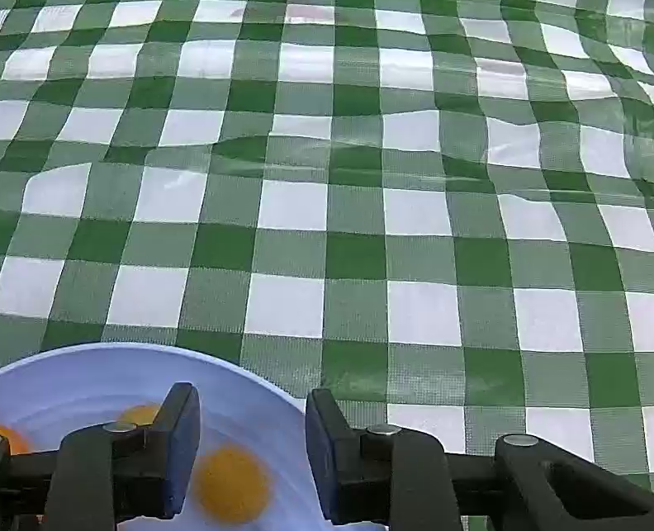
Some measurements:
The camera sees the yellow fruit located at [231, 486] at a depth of 0.200 m.
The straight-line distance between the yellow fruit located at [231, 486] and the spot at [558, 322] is 0.160 m.
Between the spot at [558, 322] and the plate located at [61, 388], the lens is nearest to the plate located at [61, 388].
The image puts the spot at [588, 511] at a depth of 0.076 m.
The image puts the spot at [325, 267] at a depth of 0.271 m.
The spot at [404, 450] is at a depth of 0.090 m.
